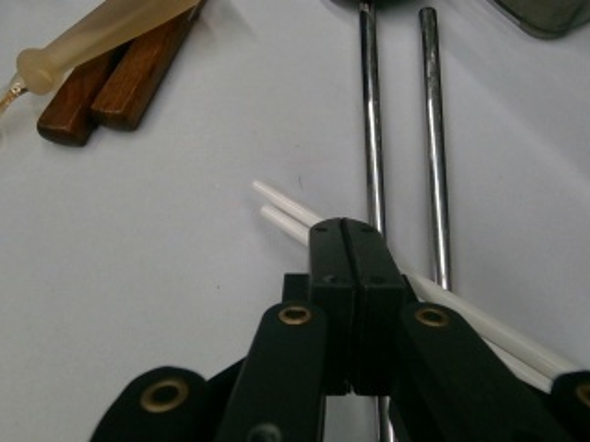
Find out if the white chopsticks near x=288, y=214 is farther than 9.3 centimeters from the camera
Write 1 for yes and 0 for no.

1

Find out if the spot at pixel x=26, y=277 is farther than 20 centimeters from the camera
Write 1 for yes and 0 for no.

0

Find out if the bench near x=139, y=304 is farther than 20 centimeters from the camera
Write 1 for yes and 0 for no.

0

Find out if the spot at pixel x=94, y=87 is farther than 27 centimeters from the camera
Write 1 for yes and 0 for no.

0

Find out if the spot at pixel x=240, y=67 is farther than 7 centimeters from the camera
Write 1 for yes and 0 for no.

1

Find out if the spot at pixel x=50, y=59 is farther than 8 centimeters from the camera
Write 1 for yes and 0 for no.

1

